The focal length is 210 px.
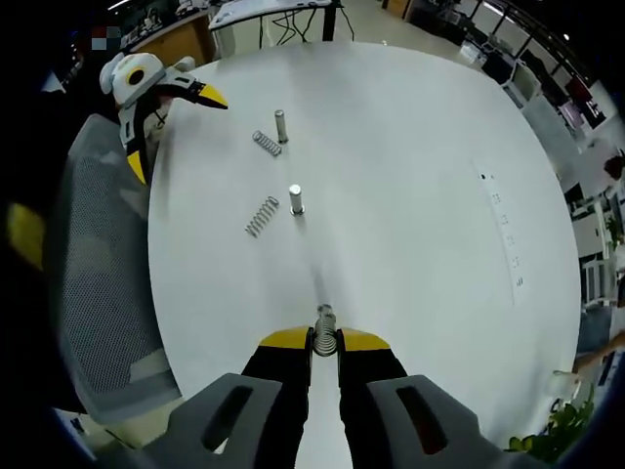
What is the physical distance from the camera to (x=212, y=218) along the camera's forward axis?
0.243m

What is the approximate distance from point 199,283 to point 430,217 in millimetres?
320

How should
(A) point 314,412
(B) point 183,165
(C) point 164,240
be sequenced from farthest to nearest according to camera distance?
(B) point 183,165 > (C) point 164,240 > (A) point 314,412

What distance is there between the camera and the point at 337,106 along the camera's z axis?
0.299 m

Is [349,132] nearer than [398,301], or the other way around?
[398,301]

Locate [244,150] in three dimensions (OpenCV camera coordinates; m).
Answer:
(-0.111, -0.128, 0.268)

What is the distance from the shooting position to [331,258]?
0.788 ft

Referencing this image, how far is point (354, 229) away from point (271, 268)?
110 millimetres

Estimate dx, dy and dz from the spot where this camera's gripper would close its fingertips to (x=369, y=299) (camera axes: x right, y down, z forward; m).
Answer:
(0.054, 0.010, 0.106)

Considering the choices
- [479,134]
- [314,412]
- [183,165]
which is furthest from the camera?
[479,134]

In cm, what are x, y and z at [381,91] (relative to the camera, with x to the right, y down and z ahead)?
(11.9, -28.9, 31.9)

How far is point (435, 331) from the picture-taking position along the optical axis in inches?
8.84

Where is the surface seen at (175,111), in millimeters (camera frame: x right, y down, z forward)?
(-303, -264, 290)

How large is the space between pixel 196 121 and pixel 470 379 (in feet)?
2.114

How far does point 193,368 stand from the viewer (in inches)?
7.69

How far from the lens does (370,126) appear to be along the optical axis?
0.958 feet

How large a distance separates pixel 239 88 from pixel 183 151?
171 mm

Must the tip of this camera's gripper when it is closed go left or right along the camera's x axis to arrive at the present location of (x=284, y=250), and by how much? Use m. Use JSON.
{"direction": "left", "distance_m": 0.046}

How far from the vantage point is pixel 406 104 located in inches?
12.43

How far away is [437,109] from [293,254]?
1.350 ft

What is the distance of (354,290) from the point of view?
9.17 inches

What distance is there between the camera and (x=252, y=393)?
4.9cm

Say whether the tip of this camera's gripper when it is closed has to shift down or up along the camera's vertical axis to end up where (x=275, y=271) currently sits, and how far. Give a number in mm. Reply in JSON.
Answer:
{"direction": "up", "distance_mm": 24}

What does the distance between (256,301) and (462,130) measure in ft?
1.599

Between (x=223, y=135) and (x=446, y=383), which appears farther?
(x=223, y=135)

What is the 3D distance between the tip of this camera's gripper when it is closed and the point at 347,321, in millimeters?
108

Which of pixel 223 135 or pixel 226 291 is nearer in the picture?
pixel 226 291
